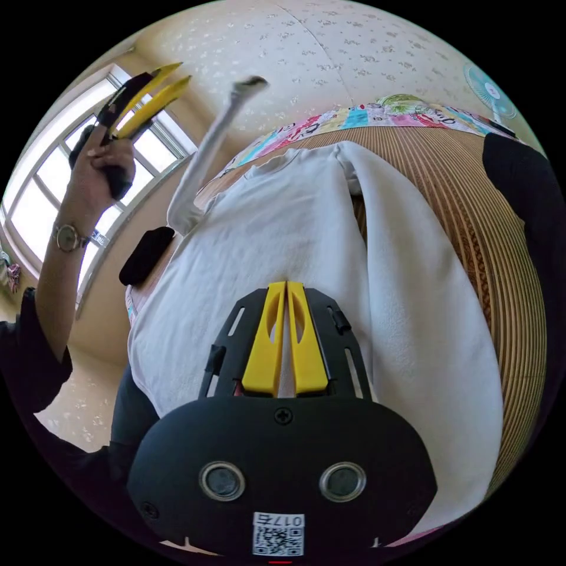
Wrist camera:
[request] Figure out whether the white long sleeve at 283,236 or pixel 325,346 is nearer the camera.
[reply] Pixel 325,346 is nearer.
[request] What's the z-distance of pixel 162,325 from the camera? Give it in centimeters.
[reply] 23.9 centimeters, roughly.
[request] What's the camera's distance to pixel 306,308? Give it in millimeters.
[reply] I'd estimate 96 millimeters.
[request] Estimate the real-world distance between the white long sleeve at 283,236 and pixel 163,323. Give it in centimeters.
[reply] Best guess: 24.4 centimeters.
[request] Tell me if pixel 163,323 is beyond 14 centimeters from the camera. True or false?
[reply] true
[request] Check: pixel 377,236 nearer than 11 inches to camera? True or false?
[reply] true
